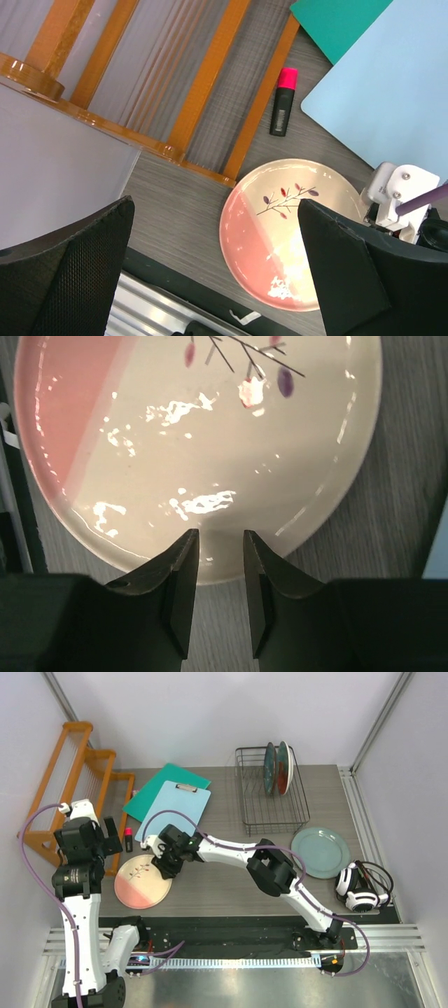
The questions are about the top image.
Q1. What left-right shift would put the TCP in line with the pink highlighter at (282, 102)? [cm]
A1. right by 9.3 centimetres

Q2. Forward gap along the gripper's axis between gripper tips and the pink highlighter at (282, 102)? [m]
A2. roughly 0.261 metres

